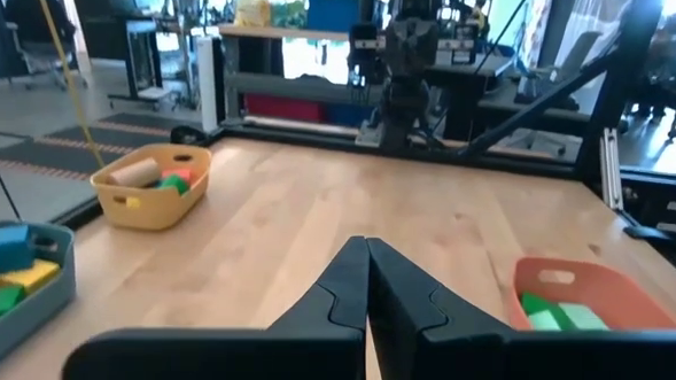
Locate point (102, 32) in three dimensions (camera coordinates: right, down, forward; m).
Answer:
(-2.973, -1.986, 4.612)

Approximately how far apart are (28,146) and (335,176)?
132.19 inches

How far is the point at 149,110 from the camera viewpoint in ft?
13.246

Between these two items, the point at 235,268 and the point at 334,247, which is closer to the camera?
the point at 235,268

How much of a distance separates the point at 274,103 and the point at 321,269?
2.301 metres

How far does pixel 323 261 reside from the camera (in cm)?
41.6

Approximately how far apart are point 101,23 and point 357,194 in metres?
5.304

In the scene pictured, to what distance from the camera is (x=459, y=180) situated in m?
0.675

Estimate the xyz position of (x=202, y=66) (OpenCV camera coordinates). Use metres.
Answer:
(-0.950, -0.868, 2.588)

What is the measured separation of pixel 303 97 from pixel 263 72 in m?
0.636

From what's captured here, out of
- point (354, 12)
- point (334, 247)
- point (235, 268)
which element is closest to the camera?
point (235, 268)

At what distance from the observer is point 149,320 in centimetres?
31.4

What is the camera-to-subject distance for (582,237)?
20.32 inches

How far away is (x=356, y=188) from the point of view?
607mm

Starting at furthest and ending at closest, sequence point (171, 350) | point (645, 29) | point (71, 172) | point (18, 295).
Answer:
1. point (71, 172)
2. point (645, 29)
3. point (18, 295)
4. point (171, 350)

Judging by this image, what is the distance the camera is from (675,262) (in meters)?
0.474

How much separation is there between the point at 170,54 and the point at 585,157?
494.2 cm

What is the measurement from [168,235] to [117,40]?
530.3 cm

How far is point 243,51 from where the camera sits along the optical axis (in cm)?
264.0

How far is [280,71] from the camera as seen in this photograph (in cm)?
286.3

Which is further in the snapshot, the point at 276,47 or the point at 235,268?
the point at 276,47

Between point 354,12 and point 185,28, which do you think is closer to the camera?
point 354,12

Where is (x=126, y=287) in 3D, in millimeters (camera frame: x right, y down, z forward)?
(-203, 94, 349)
